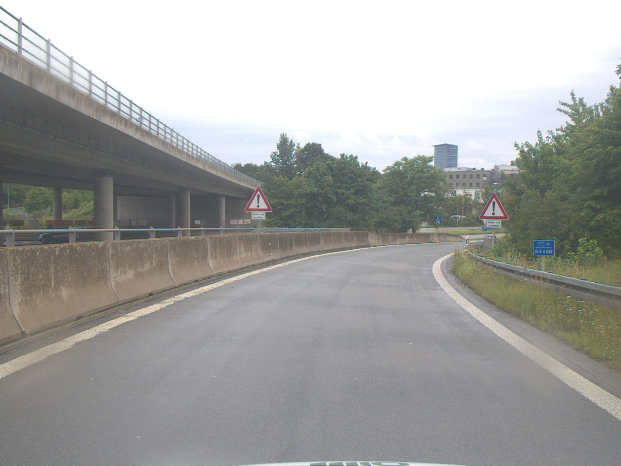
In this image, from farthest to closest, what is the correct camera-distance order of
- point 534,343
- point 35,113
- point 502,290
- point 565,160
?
point 35,113
point 565,160
point 502,290
point 534,343

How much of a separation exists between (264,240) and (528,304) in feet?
41.9

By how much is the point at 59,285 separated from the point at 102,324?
30.4 inches

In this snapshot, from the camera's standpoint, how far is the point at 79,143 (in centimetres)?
2957

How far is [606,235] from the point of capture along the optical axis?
69.5 feet

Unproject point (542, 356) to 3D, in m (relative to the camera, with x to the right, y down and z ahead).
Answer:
(2.84, 1.44, 7.60)

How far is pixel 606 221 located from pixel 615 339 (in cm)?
1474

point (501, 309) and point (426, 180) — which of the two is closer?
point (501, 309)

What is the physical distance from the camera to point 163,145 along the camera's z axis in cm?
3909

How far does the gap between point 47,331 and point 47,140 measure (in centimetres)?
2401

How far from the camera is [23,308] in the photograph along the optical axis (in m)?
7.63

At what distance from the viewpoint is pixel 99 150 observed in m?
32.9

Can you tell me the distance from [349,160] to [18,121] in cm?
3052

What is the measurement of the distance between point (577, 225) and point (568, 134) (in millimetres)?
5250

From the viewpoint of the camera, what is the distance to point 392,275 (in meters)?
19.9

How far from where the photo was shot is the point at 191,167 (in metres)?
59.1

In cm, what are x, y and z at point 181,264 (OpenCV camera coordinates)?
(-290, 68, 1420)

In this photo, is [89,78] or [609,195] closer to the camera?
[609,195]

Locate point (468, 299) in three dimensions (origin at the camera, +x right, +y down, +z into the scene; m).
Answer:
(3.45, 1.38, 13.59)

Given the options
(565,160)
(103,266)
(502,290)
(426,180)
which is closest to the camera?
(103,266)

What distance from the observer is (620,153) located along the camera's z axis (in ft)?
70.4

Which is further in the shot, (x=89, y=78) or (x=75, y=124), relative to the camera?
(x=75, y=124)

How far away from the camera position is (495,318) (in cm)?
1075
